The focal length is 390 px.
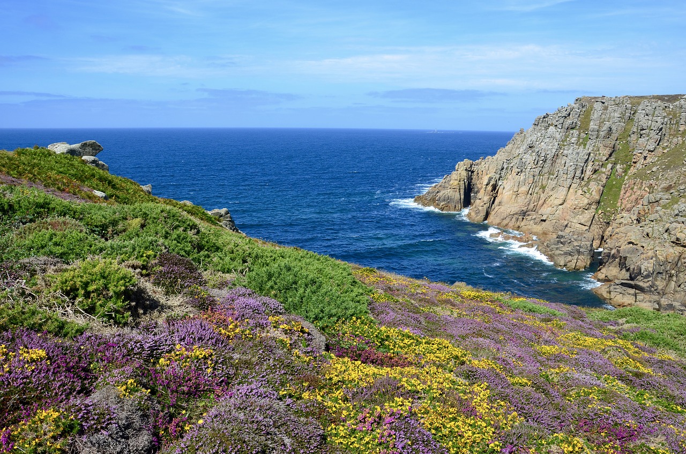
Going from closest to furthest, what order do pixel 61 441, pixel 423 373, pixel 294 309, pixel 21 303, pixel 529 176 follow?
pixel 61 441
pixel 21 303
pixel 423 373
pixel 294 309
pixel 529 176

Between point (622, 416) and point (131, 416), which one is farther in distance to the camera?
point (622, 416)

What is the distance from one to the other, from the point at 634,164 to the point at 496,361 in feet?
265

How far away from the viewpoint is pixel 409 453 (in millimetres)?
7324

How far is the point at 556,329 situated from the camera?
2091 cm

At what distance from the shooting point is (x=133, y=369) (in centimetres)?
723

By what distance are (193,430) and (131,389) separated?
1.31 meters

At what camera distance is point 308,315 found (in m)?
12.5

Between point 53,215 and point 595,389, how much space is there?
18.7 m

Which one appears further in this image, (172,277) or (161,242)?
(161,242)

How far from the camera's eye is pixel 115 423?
19.9ft

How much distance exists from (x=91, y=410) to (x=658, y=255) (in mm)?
62418

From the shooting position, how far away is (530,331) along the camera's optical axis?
750 inches

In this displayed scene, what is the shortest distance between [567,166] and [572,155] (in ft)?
12.5

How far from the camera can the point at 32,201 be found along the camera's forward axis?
1334 cm

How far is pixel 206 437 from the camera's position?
6.39 metres

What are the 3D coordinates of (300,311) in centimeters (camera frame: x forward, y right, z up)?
(1267, -137, -273)

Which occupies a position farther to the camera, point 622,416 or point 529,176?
point 529,176

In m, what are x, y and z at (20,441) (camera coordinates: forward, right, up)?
(5.39, -4.41, -2.93)

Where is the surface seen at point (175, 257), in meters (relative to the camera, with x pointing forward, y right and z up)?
(12.95, -5.51, -1.01)

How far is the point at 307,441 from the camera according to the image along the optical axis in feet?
23.4

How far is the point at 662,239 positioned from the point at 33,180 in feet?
221

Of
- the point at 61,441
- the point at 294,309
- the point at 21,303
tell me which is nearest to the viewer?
the point at 61,441
